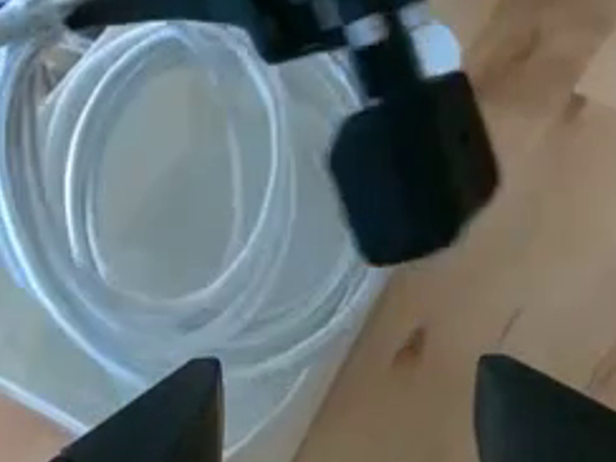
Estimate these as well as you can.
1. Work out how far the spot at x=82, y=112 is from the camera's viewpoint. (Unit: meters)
Somewhere near 0.301 meters.
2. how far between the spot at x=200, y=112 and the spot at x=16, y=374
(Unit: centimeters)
16.7 centimeters
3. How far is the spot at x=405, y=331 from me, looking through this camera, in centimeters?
33.2 centimeters.
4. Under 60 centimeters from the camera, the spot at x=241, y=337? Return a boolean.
true
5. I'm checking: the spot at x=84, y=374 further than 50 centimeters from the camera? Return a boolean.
false
